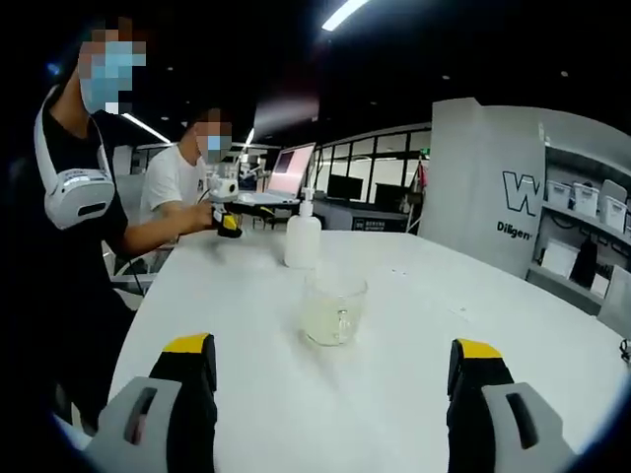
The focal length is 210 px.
which one closer to camera, pixel [300, 177] or pixel [334, 156]?
Pixel [300, 177] is nearer.
Please tell me whether pixel [475, 335] or pixel [330, 304] is farther from the camera.
It would be pixel [475, 335].
Is pixel [275, 312] nearer to the camera than pixel [432, 145], or the other way round?
The closer one is pixel [275, 312].
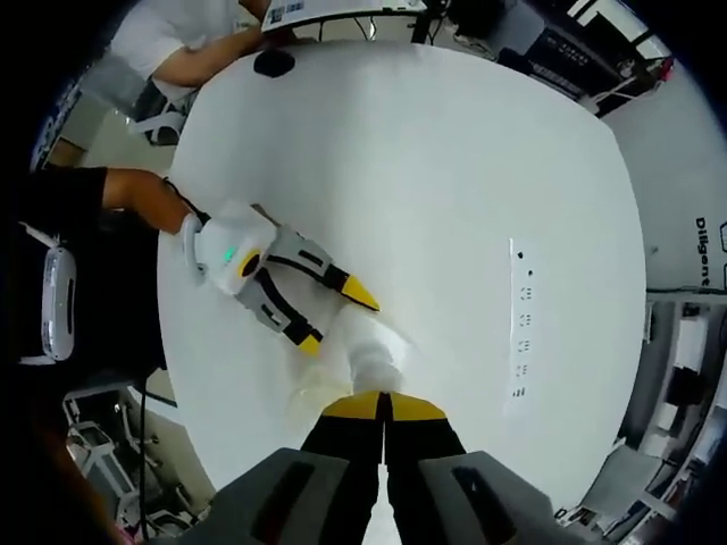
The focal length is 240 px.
which one closer to camera, pixel [503, 319] or pixel [293, 334]?
Pixel [293, 334] is nearer.
